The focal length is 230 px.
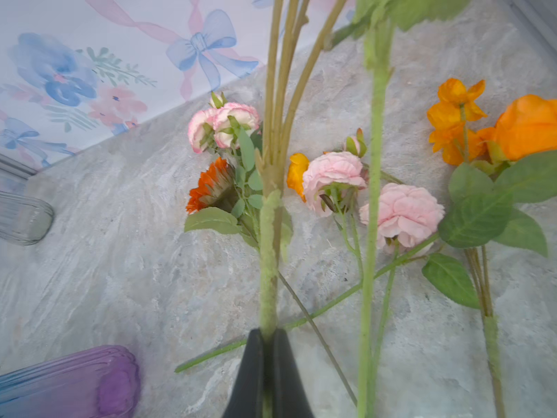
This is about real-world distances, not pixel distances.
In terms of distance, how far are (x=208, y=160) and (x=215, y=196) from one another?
0.133m

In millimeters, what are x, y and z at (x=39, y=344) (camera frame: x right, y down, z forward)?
(-433, 231, 402)

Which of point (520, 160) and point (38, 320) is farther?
point (38, 320)

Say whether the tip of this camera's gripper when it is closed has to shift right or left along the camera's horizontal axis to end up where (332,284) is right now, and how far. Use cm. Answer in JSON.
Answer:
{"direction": "right", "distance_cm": 6.7}

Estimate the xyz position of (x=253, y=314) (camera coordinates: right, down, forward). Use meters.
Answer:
(-0.033, 0.125, 0.293)

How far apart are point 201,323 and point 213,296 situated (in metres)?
0.035

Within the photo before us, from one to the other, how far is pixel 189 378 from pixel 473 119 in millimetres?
443

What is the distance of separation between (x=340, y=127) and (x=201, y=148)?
0.773ft

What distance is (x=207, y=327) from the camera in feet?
1.010

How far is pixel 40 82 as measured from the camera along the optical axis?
1.521 ft

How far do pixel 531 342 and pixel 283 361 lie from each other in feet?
0.841

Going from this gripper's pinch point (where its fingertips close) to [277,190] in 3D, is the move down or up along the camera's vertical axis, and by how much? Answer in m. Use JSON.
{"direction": "up", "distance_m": 0.056}

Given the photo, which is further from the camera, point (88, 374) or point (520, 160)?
point (88, 374)

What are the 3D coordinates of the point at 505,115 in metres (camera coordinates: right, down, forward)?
(0.216, -0.084, 0.234)

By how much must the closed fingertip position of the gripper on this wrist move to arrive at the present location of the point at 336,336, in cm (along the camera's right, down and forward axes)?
(6.7, 7.8, 16.0)

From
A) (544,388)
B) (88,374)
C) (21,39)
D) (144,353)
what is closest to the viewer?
(544,388)

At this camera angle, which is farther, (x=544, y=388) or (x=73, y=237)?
(x=73, y=237)

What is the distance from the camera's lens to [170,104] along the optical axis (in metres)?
0.537

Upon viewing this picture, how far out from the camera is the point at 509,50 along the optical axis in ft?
1.000

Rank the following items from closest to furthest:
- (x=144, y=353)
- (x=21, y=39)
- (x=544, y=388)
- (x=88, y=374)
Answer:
1. (x=544, y=388)
2. (x=88, y=374)
3. (x=144, y=353)
4. (x=21, y=39)

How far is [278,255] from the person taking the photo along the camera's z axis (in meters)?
0.085

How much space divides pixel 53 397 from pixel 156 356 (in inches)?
4.18

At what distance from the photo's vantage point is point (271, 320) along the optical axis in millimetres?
85

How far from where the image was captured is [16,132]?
0.564m

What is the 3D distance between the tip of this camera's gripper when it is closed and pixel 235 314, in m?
0.227

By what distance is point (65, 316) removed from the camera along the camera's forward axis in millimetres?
405

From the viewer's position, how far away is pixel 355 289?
264 millimetres
